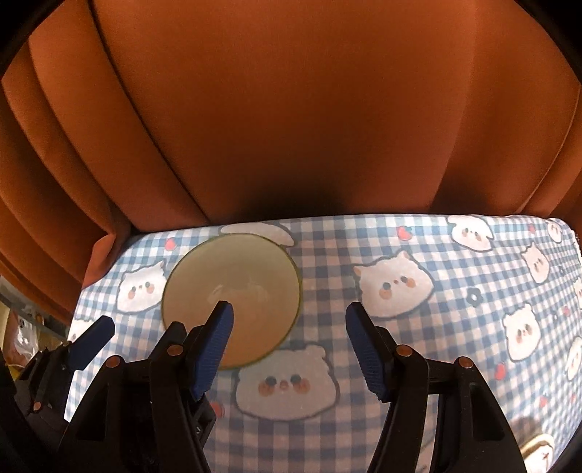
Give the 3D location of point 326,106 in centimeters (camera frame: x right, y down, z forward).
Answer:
(3.5, -13.5, 17.9)

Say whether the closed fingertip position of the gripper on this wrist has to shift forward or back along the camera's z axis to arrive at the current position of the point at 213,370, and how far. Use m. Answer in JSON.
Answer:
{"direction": "back", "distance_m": 0.049}

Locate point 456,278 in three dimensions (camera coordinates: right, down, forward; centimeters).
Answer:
(21.9, 3.8, 23.1)

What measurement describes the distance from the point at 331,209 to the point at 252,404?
25.9cm

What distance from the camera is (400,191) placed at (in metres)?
0.272

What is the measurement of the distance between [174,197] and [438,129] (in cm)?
33.4

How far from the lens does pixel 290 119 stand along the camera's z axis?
7.54 inches

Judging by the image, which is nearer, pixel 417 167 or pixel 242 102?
pixel 242 102

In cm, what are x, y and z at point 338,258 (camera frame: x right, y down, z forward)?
(6.0, 1.0, 26.9)

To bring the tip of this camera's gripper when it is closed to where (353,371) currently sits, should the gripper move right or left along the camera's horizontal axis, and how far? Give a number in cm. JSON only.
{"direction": "right", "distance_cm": 6.1}

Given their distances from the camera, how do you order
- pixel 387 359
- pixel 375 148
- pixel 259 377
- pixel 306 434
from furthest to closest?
1. pixel 375 148
2. pixel 259 377
3. pixel 306 434
4. pixel 387 359

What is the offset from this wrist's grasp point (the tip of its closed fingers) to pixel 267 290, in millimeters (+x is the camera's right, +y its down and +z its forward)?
(-21, 2, 80)

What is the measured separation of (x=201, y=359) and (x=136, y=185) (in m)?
0.249

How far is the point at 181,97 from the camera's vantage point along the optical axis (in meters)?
0.156

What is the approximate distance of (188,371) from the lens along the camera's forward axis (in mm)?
65

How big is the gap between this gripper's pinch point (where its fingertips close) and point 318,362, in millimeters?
105

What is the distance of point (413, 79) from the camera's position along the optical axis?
14.1 centimetres

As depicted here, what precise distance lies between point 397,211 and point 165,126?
1.060 ft

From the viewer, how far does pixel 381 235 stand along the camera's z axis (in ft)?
0.926

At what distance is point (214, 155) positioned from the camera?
0.725 ft

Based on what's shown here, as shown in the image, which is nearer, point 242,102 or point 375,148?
point 242,102

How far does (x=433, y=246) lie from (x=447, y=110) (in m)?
0.181

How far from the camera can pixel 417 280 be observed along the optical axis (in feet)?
0.783

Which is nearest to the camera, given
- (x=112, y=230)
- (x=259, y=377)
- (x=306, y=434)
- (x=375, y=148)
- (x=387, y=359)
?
(x=387, y=359)

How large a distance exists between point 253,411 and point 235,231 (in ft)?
0.748

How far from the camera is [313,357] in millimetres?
203
